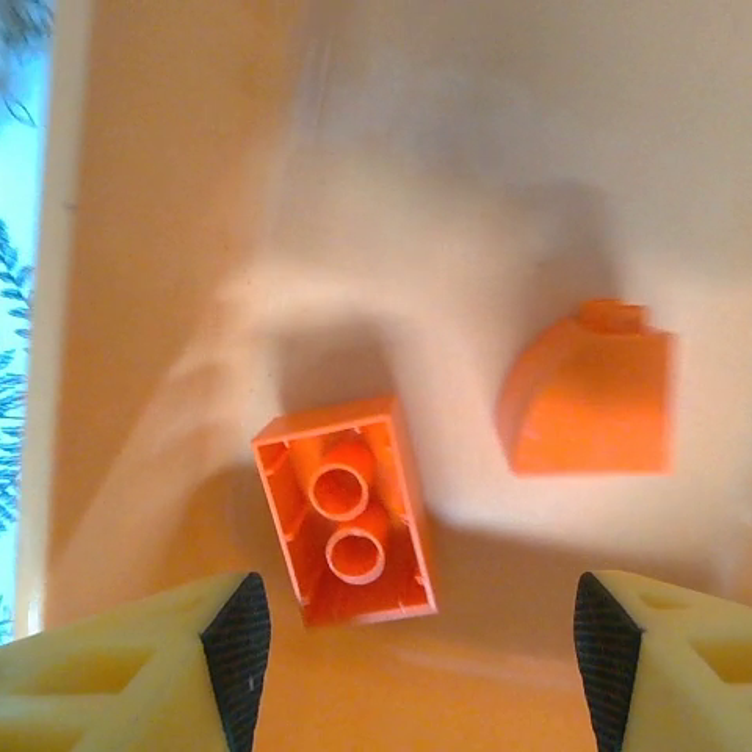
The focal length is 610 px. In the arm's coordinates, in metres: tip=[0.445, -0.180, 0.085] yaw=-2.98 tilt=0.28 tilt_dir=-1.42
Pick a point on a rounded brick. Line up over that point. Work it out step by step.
Rounded brick: at (591, 392)
Going straight down, the gripper lands at: (418, 495)
Gap right in the picture ≈ 0.034 m
Gap up in the picture ≈ 0.026 m
Picture right, in the arm's axes = (cos(yaw), sin(yaw)) = (cos(-2.98), sin(-2.98)) = (-0.987, -0.161)
Picture up, in the arm's axes = (-sin(yaw), cos(yaw)) = (0.161, -0.987)
Move = gap right × picture right + gap up × picture up = 0.034 × (-0.987, -0.161) + 0.026 × (0.161, -0.987) = (-0.029, -0.031) m
Target = tip + move = (0.445, -0.180) + (-0.029, -0.031) = (0.416, -0.211) m
Distance to move = √((-0.029)² + (-0.031)²) = 0.042 m
Lined up to begin with (within 0.02 m)? 0.042 ≥ 0.02, so no
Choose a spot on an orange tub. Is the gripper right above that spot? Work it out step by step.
Orange tub: at (138, 188)
Going straight down, the gripper lands at: (418, 495)
Gap right in the picture ≈ -0.044 m
Gap up in the picture ≈ 0.064 m
Picture right, in the arm's axes = (cos(yaw), sin(yaw)) = (cos(-2.98), sin(-2.98)) = (-0.987, -0.161)
Picture up, in the arm's axes = (-sin(yaw), cos(yaw)) = (0.161, -0.987)
Move = gap right × picture right + gap up × picture up = -0.044 × (-0.987, -0.161) + 0.064 × (0.161, -0.987) = (0.054, -0.056) m
Target = tip + move = (0.445, -0.180) + (0.054, -0.056) = (0.499, -0.236) m
Distance to move = √(0.054² + (-0.056)²) = 0.078 m
Lined up (within 0.02 m)? 0.078 ≥ 0.02, so no
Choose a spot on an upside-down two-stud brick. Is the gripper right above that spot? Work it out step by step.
Upside-down two-stud brick: at (348, 509)
Going straight down, the gripper lands at: (418, 495)
Gap right in the picture ≈ -0.015 m
Gap up in the picture ≈ -0.002 m
Picture right, in the arm's axes = (cos(yaw), sin(yaw)) = (cos(-2.98), sin(-2.98)) = (-0.987, -0.161)
Picture up, in the arm's axes = (-sin(yaw), cos(yaw)) = (0.161, -0.987)
Move = gap right × picture right + gap up × picture up = -0.015 × (-0.987, -0.161) + (-0.002) × (0.161, -0.987) = (0.014, 0.004) m
Target = tip + move = (0.445, -0.180) + (0.014, 0.004) = (0.459, -0.176) m
Distance to move = √(0.014² + 0.004²) = 0.015 m
Lined up (within 0.02 m)? 0.015 < 0.02, so yes
